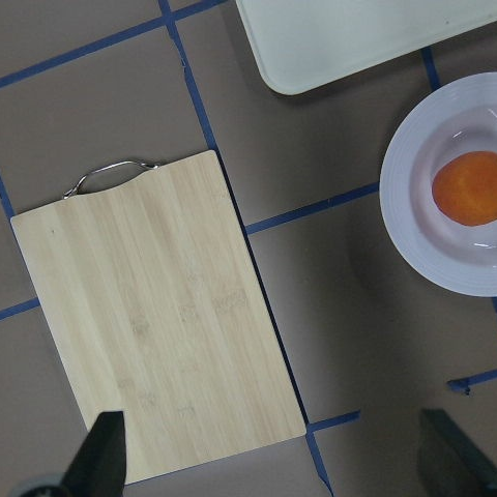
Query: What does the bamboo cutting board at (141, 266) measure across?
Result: 9.5 inches
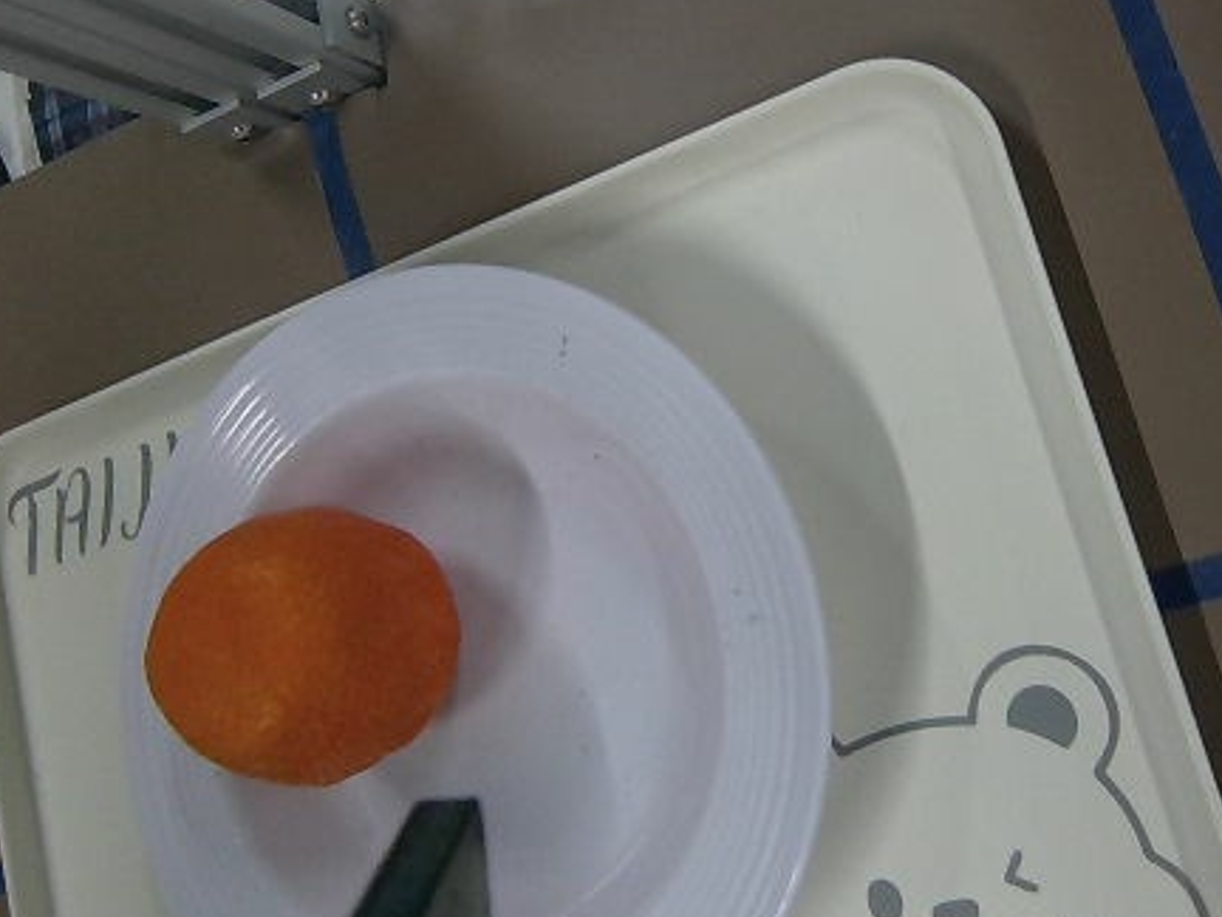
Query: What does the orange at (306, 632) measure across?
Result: 3.0 inches
